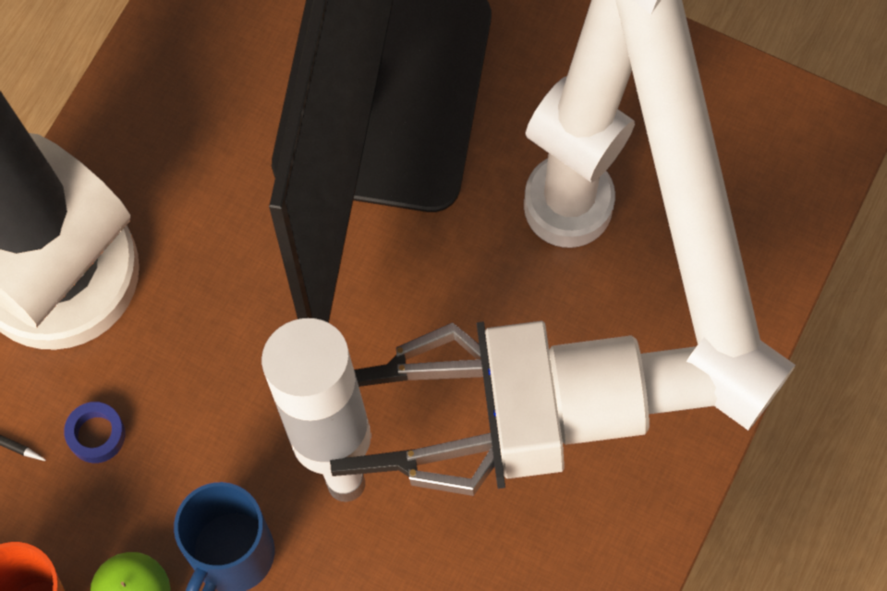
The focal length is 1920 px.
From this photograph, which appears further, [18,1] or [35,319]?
[18,1]

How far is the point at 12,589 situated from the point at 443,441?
37.6cm

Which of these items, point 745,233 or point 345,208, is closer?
point 345,208

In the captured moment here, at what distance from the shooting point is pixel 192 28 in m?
1.756

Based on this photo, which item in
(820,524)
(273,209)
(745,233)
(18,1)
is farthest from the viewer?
(18,1)

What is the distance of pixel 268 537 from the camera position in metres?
1.547

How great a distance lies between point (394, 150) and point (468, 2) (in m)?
0.161

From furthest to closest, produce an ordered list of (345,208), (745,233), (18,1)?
1. (18,1)
2. (745,233)
3. (345,208)

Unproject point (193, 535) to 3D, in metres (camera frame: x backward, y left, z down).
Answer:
(-1.580, 0.206, 0.197)

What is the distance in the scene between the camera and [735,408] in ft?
4.589

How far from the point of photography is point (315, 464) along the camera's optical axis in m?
1.421

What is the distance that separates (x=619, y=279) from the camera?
1.676m

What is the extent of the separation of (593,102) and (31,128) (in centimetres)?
129.6

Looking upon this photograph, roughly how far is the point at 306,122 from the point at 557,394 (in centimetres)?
28.4

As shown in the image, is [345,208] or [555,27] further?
[555,27]

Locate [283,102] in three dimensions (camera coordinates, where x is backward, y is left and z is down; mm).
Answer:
(-1731, 144, -174)

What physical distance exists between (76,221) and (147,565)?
0.929 feet

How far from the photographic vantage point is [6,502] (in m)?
1.616

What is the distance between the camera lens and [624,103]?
172.9 centimetres

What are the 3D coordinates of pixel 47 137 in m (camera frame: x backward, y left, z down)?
(-1.722, 0.355, -0.142)

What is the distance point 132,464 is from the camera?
1626 millimetres

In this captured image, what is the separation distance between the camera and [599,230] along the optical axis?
166.8cm

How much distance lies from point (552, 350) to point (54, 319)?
1.529ft
